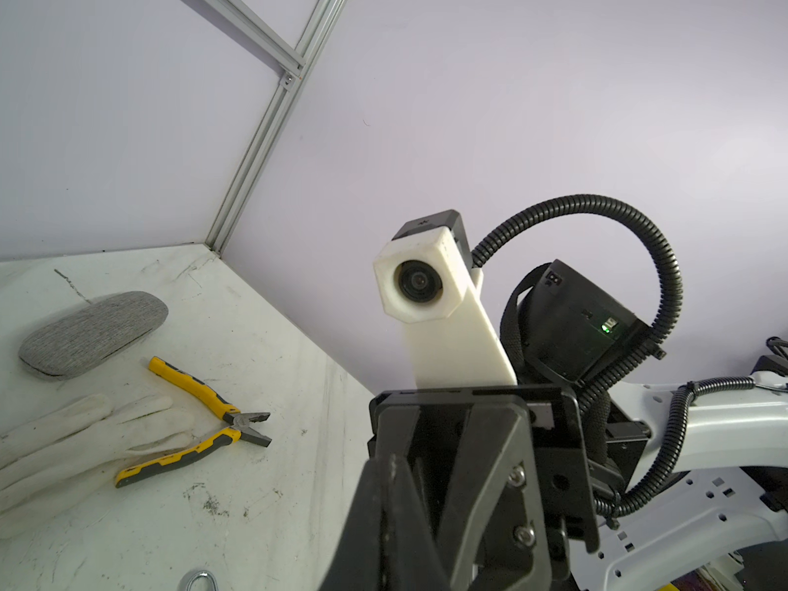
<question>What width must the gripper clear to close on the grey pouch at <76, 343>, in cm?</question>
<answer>6.3</answer>
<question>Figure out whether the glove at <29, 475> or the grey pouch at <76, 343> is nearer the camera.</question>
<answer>glove</answer>
